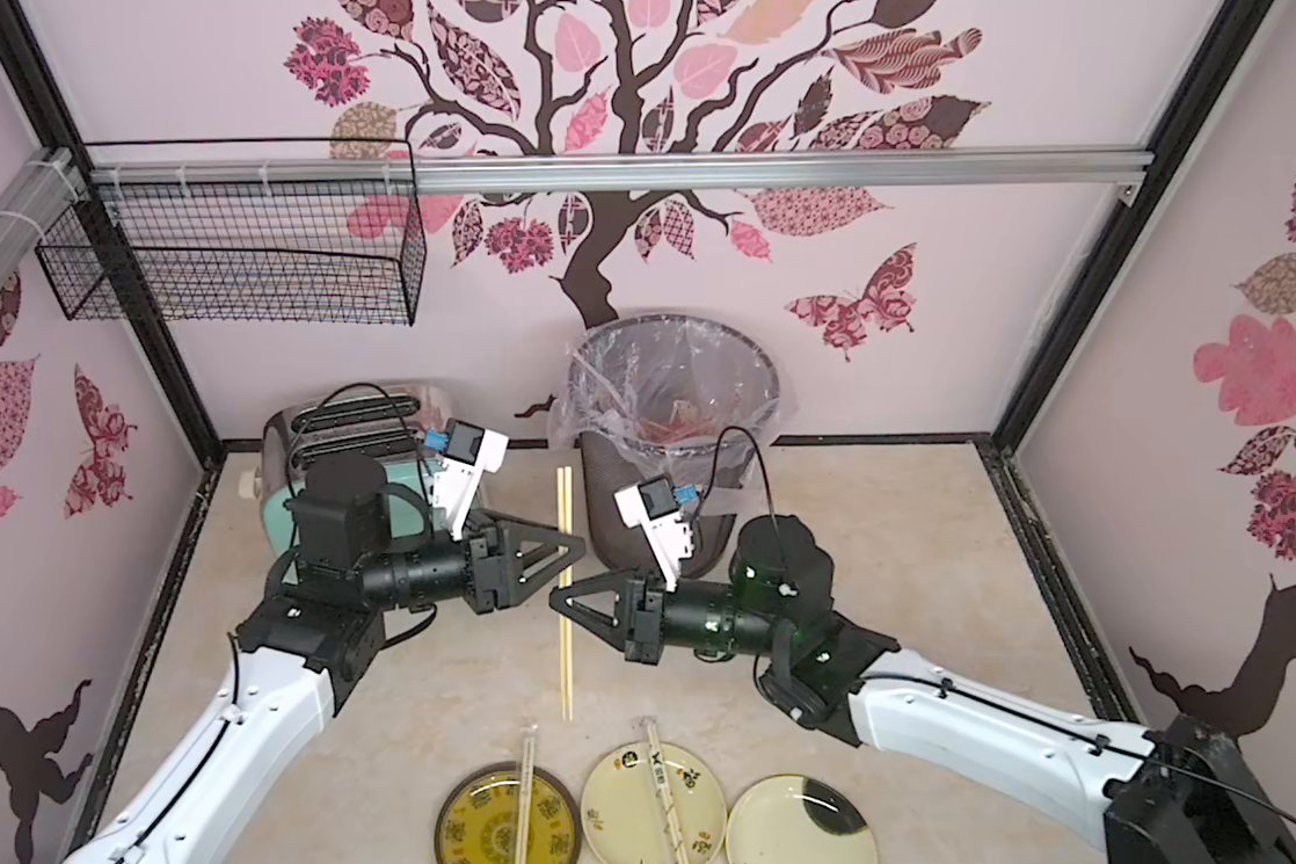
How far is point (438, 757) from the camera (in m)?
0.929
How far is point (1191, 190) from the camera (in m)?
0.930
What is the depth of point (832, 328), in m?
1.163
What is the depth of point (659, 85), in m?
0.898
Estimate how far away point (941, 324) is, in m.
1.167
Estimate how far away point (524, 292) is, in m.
1.096
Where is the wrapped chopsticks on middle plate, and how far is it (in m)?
(682, 848), 0.845 m
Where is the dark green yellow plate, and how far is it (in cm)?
(473, 829), 87.5 cm
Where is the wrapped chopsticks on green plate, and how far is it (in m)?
(530, 740), 0.917 m
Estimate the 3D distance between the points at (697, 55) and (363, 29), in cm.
33.9
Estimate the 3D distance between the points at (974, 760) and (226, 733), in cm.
46.4
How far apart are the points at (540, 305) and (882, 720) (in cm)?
72.0
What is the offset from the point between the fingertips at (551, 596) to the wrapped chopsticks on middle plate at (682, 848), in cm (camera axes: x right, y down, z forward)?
12.8, 26.4, 12.1
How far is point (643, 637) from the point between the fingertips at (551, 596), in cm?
10.0
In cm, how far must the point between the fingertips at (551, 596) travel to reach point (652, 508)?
12.1
